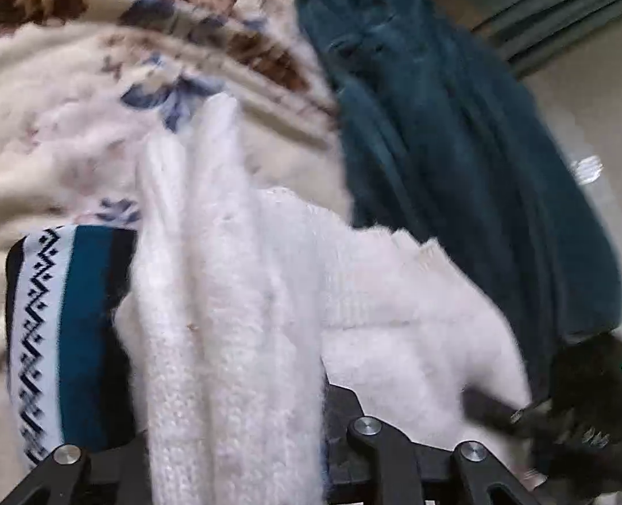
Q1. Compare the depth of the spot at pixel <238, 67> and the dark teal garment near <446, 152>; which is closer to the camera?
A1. The spot at pixel <238, 67>.

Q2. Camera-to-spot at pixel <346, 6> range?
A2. Roughly 0.508 m.

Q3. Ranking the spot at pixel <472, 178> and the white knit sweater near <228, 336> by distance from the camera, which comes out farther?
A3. The spot at pixel <472, 178>.

